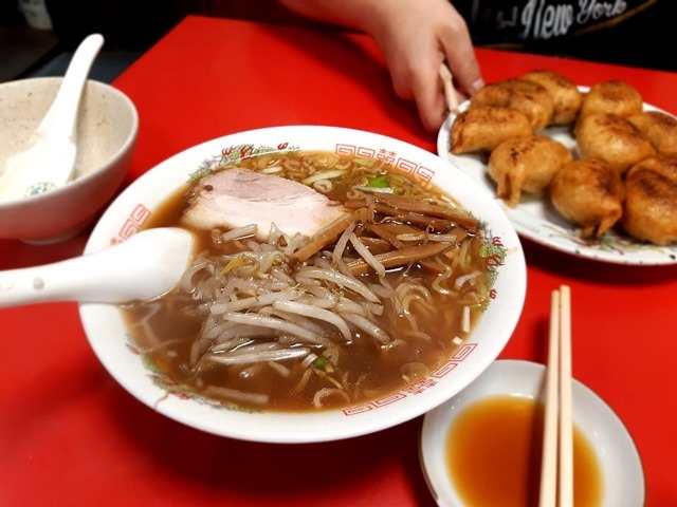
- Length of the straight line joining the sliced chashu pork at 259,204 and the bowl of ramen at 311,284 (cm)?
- 8.3 centimetres.
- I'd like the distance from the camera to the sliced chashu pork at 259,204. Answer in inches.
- 17.9 inches.
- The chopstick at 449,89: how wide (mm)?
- 6 millimetres.
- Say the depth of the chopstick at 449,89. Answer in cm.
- 57.1 centimetres.
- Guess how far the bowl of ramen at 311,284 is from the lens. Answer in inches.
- 15.3 inches.
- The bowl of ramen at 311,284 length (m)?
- 0.214 metres.
